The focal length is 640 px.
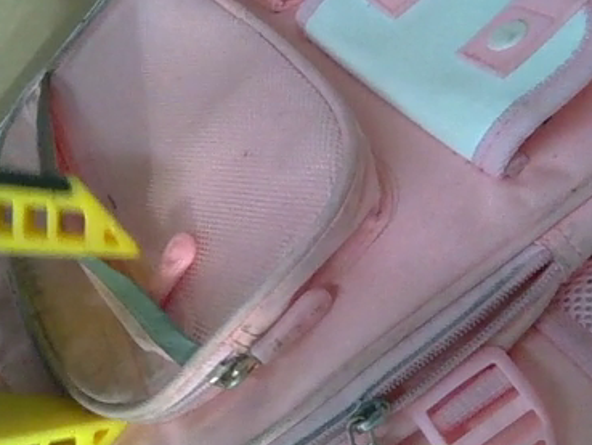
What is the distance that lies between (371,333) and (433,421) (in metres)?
0.032

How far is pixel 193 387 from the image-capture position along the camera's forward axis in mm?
197

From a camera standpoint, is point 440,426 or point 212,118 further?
point 212,118

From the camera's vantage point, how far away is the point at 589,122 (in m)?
0.193

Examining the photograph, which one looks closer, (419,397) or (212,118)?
(419,397)

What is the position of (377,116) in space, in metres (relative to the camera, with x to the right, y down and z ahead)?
(0.029, -0.037, 0.225)

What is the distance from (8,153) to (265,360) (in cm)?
21.7

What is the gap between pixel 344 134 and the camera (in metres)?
0.200

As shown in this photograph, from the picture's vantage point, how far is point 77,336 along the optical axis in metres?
0.236

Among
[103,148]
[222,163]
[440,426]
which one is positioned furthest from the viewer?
[103,148]

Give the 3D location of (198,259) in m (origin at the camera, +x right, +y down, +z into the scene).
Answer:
(-0.034, 0.013, 0.222)

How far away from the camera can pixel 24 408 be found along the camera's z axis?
8.54 inches

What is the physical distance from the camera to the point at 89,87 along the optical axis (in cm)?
31.9

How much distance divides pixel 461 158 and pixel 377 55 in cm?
5.2

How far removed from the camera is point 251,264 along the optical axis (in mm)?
205

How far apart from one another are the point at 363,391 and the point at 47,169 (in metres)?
0.189

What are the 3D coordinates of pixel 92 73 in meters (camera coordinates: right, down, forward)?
(-0.103, -0.075, 0.321)

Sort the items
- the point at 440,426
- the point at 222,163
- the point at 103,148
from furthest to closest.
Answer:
the point at 103,148
the point at 222,163
the point at 440,426

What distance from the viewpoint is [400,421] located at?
7.40 inches

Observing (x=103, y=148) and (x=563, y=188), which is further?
(x=103, y=148)

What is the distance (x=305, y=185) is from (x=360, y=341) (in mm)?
51

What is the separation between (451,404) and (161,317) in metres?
0.098

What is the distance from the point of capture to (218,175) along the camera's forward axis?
0.233m
